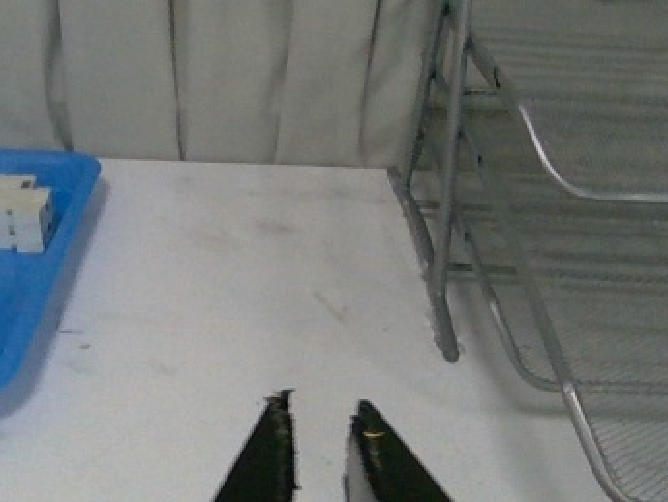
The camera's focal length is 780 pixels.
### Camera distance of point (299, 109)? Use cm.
71.3 centimeters

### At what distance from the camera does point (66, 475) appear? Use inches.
16.1 inches

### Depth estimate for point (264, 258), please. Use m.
0.613 meters

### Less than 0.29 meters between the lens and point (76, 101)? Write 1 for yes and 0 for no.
0

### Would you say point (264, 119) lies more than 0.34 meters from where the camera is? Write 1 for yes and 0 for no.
1

